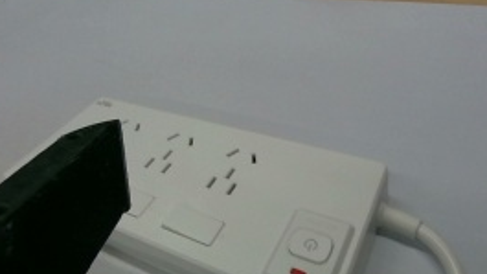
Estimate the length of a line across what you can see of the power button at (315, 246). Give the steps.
True span ~ 1.7 cm
Edges: (292, 239), (330, 252)
Span in pixels = sqrt((330 - 292)**2 + (252 - 239)**2) = 40 px
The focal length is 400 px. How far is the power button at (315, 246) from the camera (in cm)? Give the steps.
Distance from the camera = focal length * true span / span in pixels = 400 * 1.7 / 40 = 17.0 cm
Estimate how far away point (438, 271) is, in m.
0.183
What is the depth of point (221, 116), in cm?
29.5
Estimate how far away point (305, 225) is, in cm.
18.0
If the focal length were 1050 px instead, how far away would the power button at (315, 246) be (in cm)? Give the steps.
Distance from the camera = focal length * true span / span in pixels = 1050 * 1.7 / 40 = 44.6 cm
